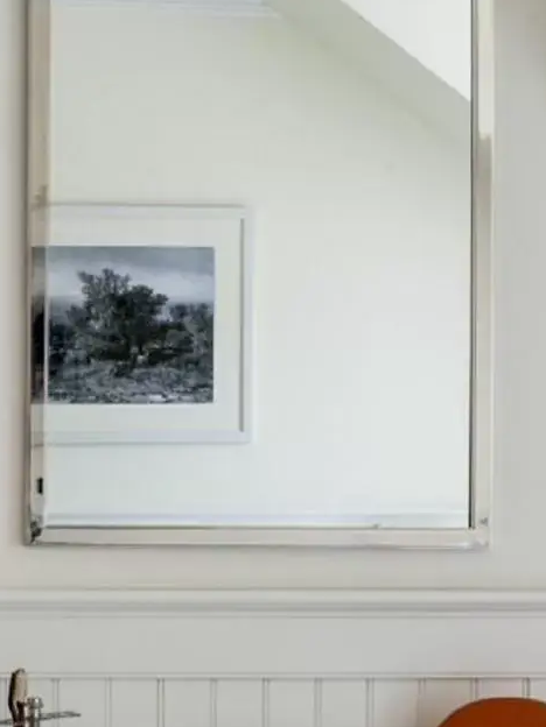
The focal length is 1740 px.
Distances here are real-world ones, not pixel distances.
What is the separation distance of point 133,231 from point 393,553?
47 centimetres

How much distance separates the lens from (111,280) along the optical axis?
1932 millimetres

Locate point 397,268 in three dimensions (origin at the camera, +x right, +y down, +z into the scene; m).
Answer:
(0.14, -0.11, 1.98)

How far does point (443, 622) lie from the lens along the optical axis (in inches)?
76.8

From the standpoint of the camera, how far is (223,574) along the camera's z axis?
1937 millimetres

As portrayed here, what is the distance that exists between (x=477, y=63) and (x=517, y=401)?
38 cm

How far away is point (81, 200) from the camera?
6.34 ft

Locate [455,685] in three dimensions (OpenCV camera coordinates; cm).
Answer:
(20, 36, 195)

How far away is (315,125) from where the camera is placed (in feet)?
6.46

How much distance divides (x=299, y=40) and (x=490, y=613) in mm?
678

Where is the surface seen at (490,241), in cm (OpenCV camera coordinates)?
(24, -14, 199)

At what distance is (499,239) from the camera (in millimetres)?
1998

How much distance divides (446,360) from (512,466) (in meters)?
0.14

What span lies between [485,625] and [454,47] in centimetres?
65

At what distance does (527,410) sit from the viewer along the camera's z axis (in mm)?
1989

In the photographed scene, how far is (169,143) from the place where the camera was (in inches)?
76.7

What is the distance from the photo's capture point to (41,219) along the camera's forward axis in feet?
6.31

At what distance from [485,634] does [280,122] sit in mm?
619
